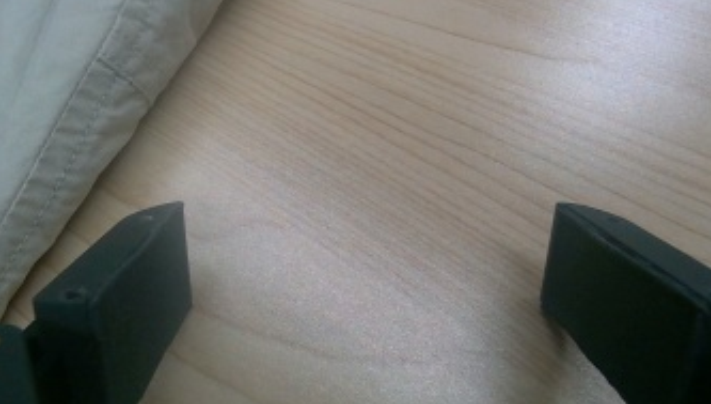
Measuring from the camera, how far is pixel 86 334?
0.058 m

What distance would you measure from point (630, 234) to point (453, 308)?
3.9 cm

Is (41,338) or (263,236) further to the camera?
(263,236)

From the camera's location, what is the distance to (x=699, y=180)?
123 millimetres

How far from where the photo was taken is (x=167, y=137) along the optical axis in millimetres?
120

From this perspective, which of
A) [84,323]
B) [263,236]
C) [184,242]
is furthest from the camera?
[263,236]

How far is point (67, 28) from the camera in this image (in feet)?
0.318

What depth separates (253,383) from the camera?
92 millimetres

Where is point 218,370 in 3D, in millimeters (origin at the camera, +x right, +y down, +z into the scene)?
(-28, 35, 93)

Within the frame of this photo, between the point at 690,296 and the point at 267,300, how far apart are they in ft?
0.243

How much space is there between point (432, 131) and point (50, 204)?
0.093 meters

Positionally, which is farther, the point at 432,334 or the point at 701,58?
the point at 701,58

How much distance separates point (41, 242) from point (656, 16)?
18.6 cm

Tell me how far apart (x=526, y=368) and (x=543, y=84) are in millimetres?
81

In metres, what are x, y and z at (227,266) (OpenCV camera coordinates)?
(-0.029, 0.015, 0.104)

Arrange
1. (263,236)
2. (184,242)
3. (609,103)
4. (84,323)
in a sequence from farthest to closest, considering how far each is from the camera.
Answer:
1. (609,103)
2. (263,236)
3. (184,242)
4. (84,323)

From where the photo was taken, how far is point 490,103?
0.432 feet

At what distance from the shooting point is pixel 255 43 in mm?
139

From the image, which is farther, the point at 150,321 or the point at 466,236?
the point at 466,236

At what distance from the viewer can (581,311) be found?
8.1 cm

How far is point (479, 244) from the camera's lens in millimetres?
110

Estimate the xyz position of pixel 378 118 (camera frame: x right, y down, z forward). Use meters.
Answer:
(0.006, -0.023, 0.127)

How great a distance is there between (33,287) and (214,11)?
8.7 cm
